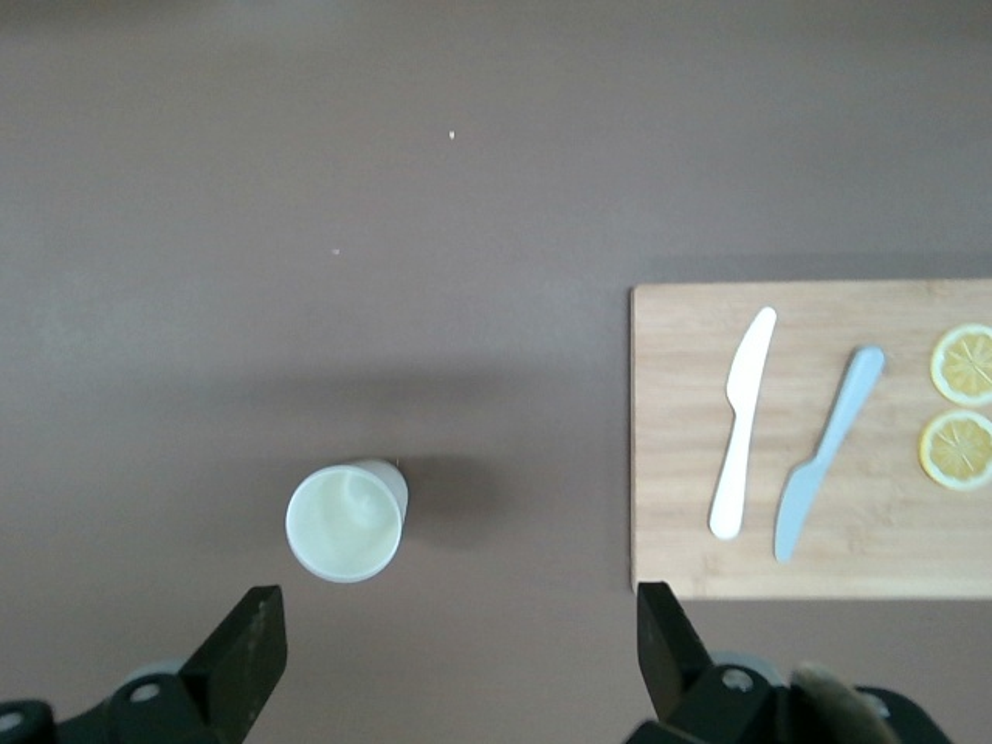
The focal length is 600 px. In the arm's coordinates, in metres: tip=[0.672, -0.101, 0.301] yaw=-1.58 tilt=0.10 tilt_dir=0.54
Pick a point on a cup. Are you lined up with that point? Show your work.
Cup: at (346, 512)
Going straight down, the gripper lands at: (502, 438)
Offset right in the picture ≈ -0.109 m
Offset up in the picture ≈ -0.044 m
Picture right, in the arm's axes = (cos(yaw), sin(yaw)) = (cos(-1.58), sin(-1.58)) = (-0.009, -1.000)
Picture up, in the arm's axes = (-sin(yaw), cos(yaw)) = (1.000, -0.009)
Move = offset right · picture right + offset up · picture up = -0.109 · (-0.009, -1.000) + (-0.044) · (1.000, -0.009) = (-0.043, 0.109) m
Goal = tip + move = (0.672, -0.101) + (-0.043, 0.109) = (0.629, 0.008) m
Length of the move = √((-0.043)² + 0.109²) = 0.117 m
Lined up (within 0.02 m)? 0.117 ≥ 0.02, so no
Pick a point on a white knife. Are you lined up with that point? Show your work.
White knife: at (752, 352)
Going straight down, the gripper lands at: (502, 438)
Offset right in the picture ≈ 0.186 m
Offset up in the picture ≈ 0.064 m
Picture right, in the arm's axes = (cos(yaw), sin(yaw)) = (cos(-1.58), sin(-1.58)) = (-0.009, -1.000)
Picture up, in the arm's axes = (-sin(yaw), cos(yaw)) = (1.000, -0.009)
Move = offset right · picture right + offset up · picture up = 0.186 · (-0.009, -1.000) + 0.064 · (1.000, -0.009) = (0.062, -0.187) m
Goal = tip + move = (0.672, -0.101) + (0.062, -0.187) = (0.734, -0.288) m
Length of the move = √(0.062² + (-0.187)²) = 0.197 m
Lined up (within 0.02 m)? 0.197 ≥ 0.02, so no
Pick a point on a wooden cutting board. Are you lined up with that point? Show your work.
Wooden cutting board: at (887, 533)
Going straight down, the gripper lands at: (502, 438)
Offset right in the picture ≈ 0.289 m
Offset up in the picture ≈ -0.073 m
Picture right, in the arm's axes = (cos(yaw), sin(yaw)) = (cos(-1.58), sin(-1.58)) = (-0.009, -1.000)
Picture up, in the arm's axes = (-sin(yaw), cos(yaw)) = (1.000, -0.009)
Move = offset right · picture right + offset up · picture up = 0.289 · (-0.009, -1.000) + (-0.073) · (1.000, -0.009) = (-0.076, -0.288) m
Goal = tip + move = (0.672, -0.101) + (-0.076, -0.288) = (0.596, -0.389) m
Length of the move = √((-0.076)² + (-0.288)²) = 0.298 m
Lined up (within 0.02 m)? 0.298 ≥ 0.02, so no
